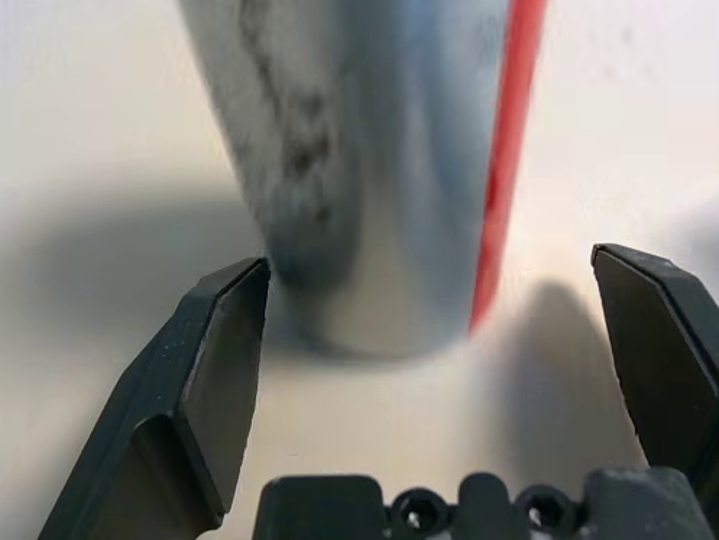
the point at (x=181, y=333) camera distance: 0.092 m
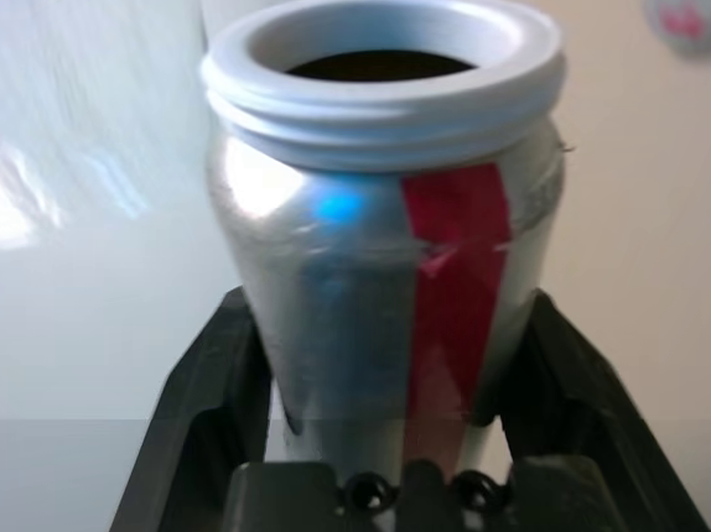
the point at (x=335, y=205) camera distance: 0.062 m
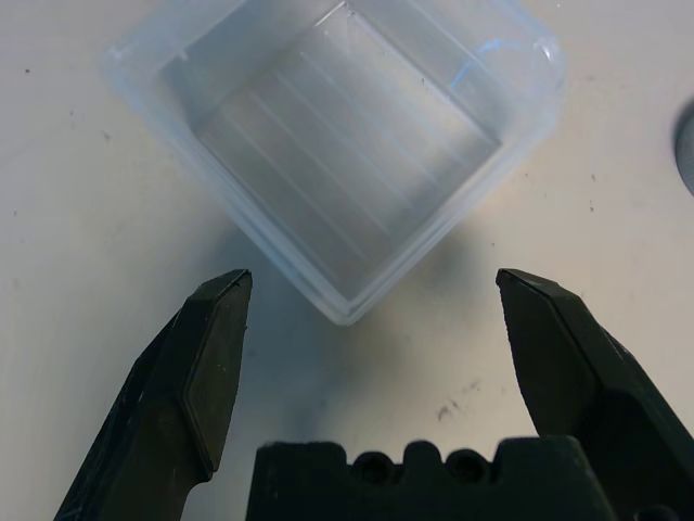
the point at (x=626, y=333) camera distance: 0.159 m
